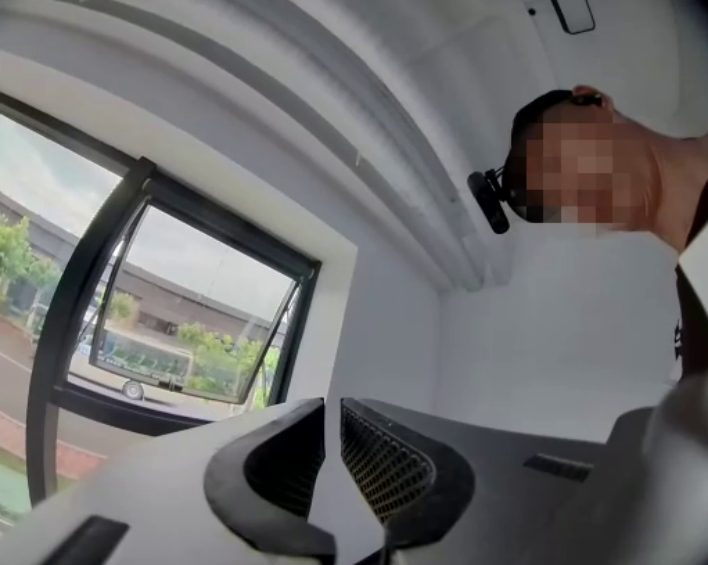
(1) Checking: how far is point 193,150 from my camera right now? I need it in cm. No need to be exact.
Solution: Approximately 51 cm.
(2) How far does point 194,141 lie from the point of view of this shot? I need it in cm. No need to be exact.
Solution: Approximately 48 cm.
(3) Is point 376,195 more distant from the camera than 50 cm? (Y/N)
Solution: Y.
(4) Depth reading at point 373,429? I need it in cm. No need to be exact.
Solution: Approximately 7 cm.
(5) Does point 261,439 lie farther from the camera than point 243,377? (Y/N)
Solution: N.
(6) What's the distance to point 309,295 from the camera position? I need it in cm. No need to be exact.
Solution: Approximately 103 cm.
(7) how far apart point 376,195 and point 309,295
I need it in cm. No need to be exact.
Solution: Approximately 58 cm.
